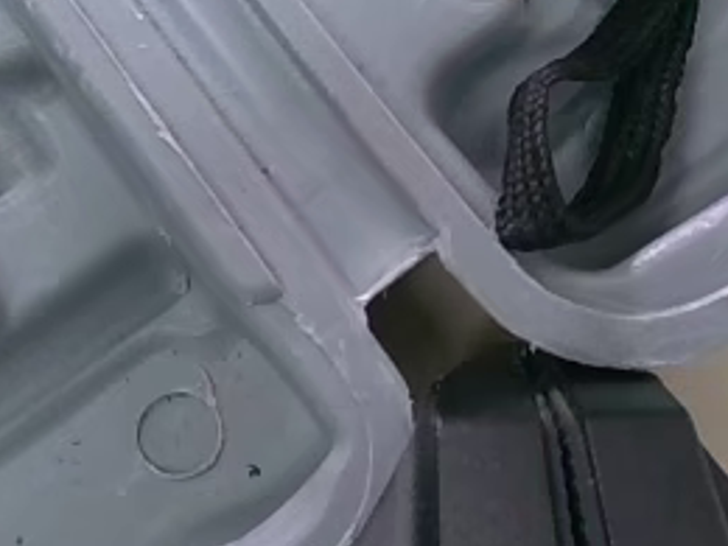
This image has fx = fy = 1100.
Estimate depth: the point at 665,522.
~7.0 cm.
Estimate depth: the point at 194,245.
~8.9 cm.
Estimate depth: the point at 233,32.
~9.2 cm.
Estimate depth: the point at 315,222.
~8.7 cm.
